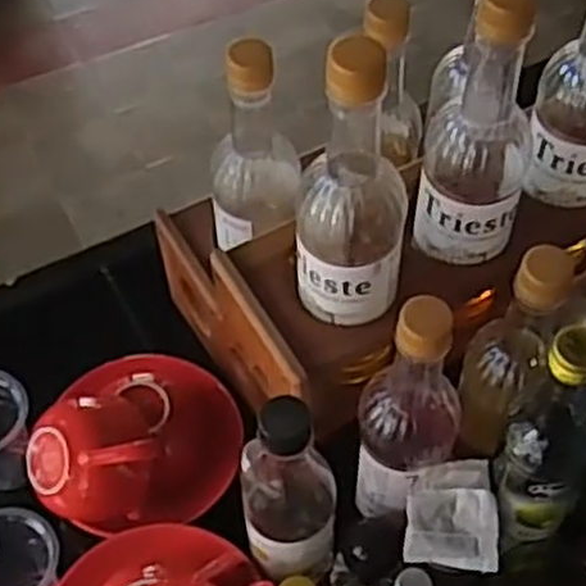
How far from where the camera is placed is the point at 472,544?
0.590 m

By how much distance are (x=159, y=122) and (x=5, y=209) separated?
380 mm

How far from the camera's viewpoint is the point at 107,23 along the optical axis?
2.299m

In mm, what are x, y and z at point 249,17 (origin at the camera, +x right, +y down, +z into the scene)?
(-106, -675, 2324)

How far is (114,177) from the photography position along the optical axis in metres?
2.005

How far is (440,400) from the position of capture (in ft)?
1.933

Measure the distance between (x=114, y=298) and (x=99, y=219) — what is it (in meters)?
1.112

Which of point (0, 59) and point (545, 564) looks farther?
point (0, 59)

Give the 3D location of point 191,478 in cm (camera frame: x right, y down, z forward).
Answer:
(-7.9, 14.6, 73.9)

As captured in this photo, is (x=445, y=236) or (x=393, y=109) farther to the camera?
(x=393, y=109)

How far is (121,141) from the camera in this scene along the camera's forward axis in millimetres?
2065

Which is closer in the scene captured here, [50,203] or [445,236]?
[445,236]

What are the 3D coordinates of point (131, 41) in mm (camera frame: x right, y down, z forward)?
(-383, -597, 2270)

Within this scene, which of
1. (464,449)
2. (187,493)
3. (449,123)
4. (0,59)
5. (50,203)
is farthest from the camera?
(0,59)

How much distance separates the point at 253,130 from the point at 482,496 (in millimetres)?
291

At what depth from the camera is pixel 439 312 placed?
1.692 ft

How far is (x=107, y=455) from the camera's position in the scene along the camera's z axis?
66.8cm

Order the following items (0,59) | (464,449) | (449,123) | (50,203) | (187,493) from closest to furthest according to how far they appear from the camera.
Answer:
(449,123), (464,449), (187,493), (50,203), (0,59)

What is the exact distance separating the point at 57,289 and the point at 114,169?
1186mm

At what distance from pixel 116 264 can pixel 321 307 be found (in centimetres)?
32.4

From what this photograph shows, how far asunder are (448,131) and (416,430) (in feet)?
0.608

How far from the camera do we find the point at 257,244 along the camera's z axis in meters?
0.644

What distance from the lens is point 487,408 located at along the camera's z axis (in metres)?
0.612
